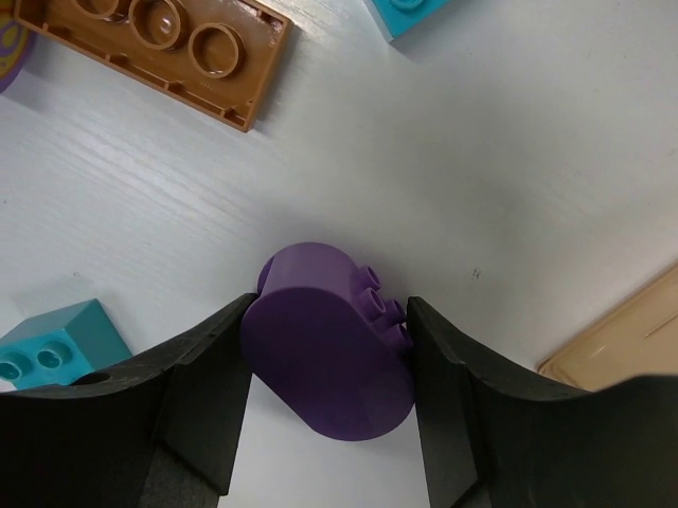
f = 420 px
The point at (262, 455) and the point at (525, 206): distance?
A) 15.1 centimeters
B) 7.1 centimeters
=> A) 15.1 centimeters
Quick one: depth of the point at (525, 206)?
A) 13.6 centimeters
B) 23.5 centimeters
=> A) 13.6 centimeters
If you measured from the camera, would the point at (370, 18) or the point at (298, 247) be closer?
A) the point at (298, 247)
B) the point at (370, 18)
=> B) the point at (370, 18)
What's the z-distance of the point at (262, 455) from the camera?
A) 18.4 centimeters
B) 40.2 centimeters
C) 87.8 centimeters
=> A) 18.4 centimeters
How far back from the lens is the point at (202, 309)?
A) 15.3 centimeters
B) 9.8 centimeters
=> A) 15.3 centimeters
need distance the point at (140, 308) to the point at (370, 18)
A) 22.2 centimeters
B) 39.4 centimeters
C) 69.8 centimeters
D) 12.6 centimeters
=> D) 12.6 centimeters
